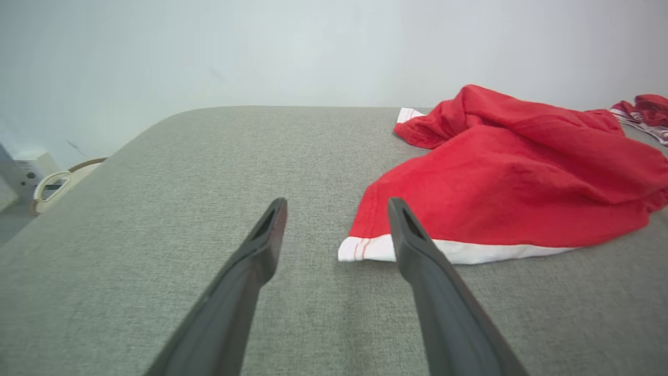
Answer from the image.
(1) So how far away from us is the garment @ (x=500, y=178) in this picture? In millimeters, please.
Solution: I'd estimate 184 mm.
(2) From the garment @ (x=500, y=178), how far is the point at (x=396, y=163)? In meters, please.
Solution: roughly 0.102 m
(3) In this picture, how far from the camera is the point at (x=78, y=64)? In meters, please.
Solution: Its depth is about 0.539 m.
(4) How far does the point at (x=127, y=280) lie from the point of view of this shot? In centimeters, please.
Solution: Approximately 17.2 cm.
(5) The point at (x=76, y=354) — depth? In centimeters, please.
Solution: The depth is 13.8 cm.
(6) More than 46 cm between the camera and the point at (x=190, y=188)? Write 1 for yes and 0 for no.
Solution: 0
